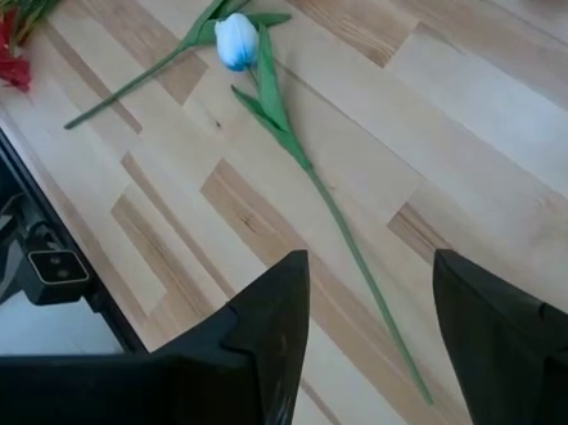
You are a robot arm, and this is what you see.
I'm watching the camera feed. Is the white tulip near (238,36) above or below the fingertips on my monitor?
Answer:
above
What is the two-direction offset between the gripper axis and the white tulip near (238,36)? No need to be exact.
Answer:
left: 9 centimetres; up: 6 centimetres
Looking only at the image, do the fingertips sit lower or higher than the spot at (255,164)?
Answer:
lower
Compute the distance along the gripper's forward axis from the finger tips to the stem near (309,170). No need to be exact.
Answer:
22 centimetres
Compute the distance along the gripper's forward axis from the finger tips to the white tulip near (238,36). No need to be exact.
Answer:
27 centimetres
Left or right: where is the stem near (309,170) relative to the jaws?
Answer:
left
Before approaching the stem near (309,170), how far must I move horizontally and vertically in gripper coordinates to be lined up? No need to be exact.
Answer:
left: 3 centimetres; down: 4 centimetres
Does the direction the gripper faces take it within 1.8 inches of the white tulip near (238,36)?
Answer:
no
